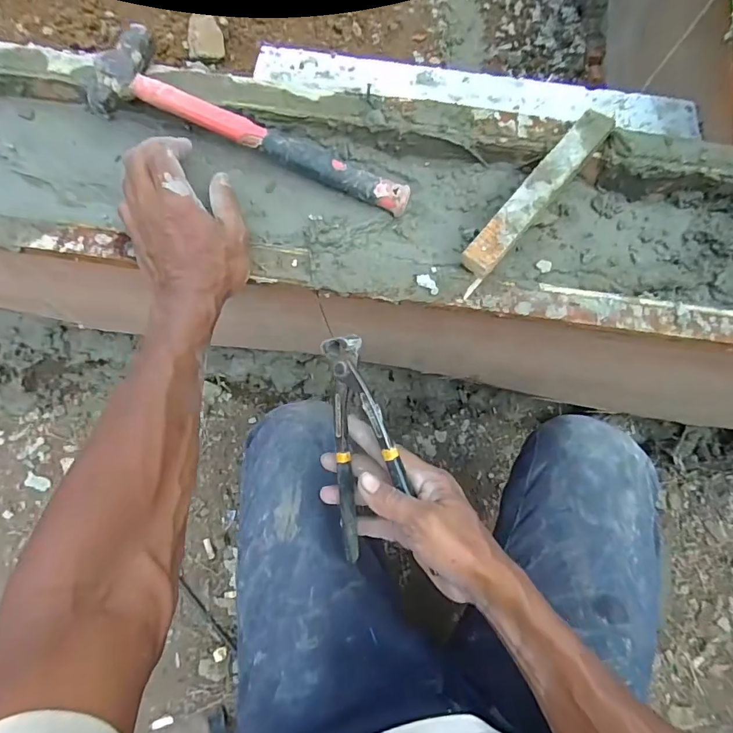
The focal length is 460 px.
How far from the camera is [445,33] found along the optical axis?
983mm

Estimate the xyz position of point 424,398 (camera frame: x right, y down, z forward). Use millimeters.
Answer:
(103, 56, 815)

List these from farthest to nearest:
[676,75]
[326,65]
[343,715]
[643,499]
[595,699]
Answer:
[676,75], [326,65], [643,499], [343,715], [595,699]

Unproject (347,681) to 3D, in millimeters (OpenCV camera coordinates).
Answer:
(-18, 291, 425)

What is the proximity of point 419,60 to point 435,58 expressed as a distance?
0.037 m

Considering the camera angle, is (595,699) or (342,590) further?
(342,590)

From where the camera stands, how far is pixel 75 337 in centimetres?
82.0

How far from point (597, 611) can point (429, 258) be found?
14.14 inches

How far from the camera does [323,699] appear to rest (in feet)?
1.356

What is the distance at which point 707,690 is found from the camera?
2.208ft

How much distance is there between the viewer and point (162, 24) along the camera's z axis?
922 millimetres

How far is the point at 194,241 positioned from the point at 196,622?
23.34 inches

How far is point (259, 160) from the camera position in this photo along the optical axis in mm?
482

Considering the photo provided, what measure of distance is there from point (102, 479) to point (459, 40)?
1107 millimetres

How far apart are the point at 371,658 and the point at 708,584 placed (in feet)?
1.963

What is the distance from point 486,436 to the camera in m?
0.783

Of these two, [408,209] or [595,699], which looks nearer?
[595,699]

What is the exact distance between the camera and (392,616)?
18.25 inches

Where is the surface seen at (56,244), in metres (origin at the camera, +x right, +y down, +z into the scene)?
(-0.295, -0.116, 0.438)

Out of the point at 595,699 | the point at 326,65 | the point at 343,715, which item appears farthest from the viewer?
the point at 326,65

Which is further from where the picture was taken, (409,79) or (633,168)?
(409,79)

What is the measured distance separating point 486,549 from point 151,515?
0.809 ft

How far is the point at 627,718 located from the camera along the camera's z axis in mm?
317
